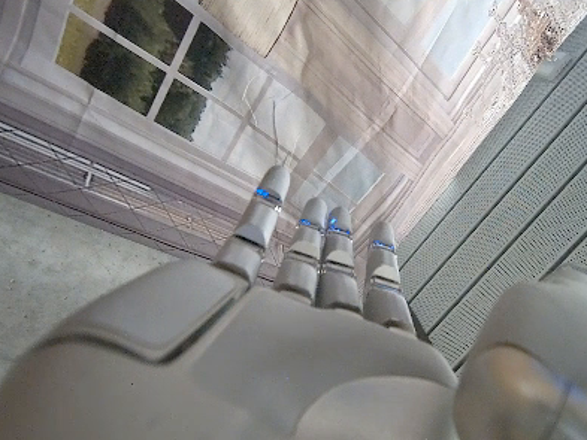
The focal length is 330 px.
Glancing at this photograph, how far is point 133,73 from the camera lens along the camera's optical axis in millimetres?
573

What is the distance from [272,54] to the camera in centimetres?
55.9

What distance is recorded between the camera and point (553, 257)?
102.3cm

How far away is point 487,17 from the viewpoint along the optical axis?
51.0cm

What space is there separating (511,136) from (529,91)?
0.239 meters

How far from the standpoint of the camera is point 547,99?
4.361ft

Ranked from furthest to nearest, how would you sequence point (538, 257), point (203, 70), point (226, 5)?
point (538, 257), point (203, 70), point (226, 5)

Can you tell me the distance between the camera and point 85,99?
587 mm

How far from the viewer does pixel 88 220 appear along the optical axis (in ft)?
2.151

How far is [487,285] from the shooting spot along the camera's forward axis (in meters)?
1.198

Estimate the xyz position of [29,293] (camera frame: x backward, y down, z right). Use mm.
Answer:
(-626, 109, -400)

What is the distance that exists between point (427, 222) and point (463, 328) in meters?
0.579

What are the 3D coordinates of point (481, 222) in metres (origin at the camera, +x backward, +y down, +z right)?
(-1.352, 0.011, 0.847)

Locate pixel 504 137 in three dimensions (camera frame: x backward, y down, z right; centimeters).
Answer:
(-144.7, -37.3, 102.0)

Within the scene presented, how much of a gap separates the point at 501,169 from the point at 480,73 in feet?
3.414

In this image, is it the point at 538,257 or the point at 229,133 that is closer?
the point at 229,133

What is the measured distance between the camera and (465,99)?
572mm

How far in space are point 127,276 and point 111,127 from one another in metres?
0.295

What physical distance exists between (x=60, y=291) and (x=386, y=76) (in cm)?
64.0

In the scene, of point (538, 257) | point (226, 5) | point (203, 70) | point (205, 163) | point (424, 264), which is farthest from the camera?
point (424, 264)

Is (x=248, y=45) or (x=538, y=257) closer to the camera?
(x=248, y=45)

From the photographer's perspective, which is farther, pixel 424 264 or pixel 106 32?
pixel 424 264

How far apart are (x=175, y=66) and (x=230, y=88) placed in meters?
0.081
